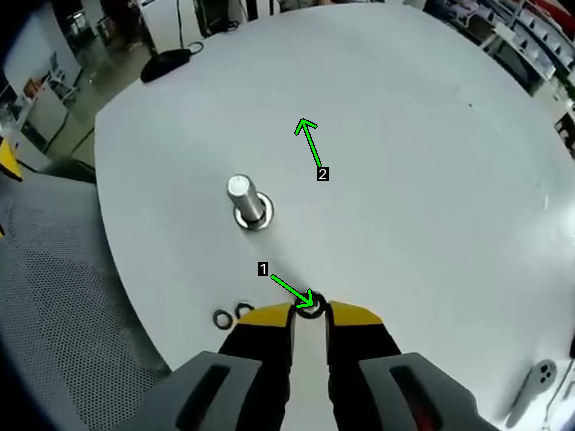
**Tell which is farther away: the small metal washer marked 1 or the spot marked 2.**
Of the small metal washer marked 1 and the spot marked 2, the one sitting further away is the spot marked 2.

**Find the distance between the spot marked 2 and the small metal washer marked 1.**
The distance of the spot marked 2 from the small metal washer marked 1 is about 20.5 cm.

